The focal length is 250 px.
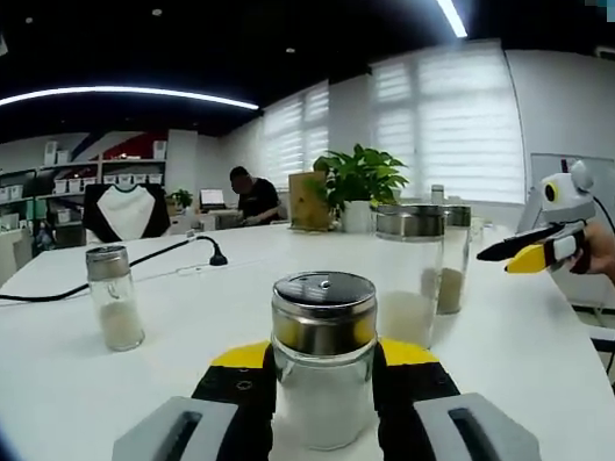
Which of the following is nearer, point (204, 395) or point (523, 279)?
point (204, 395)

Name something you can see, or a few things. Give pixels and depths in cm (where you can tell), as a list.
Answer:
- seasoning bottle (323, 357): 8.2 cm
- white table (551, 354)
- potted plant (356, 186): 91.5 cm

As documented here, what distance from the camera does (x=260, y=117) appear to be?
163.87 inches

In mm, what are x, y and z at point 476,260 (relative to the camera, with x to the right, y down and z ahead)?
(379, 67, 457)

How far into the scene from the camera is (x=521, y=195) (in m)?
1.556

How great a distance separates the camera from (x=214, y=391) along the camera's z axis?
6.5cm

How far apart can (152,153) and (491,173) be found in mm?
5240

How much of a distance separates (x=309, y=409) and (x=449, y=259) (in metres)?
0.207

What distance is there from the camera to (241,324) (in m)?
0.233

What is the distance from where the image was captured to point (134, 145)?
11.939 ft

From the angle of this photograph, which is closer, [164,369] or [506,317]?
[164,369]

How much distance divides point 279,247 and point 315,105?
315.8cm

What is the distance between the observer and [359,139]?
271.9cm

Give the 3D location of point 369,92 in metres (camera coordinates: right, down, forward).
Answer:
(0.708, -1.666, 2.541)

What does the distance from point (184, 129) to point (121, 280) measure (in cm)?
531.5

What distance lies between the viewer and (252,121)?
434.1 cm

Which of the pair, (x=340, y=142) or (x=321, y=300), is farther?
(x=340, y=142)

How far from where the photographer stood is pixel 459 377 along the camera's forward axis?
12.8 cm
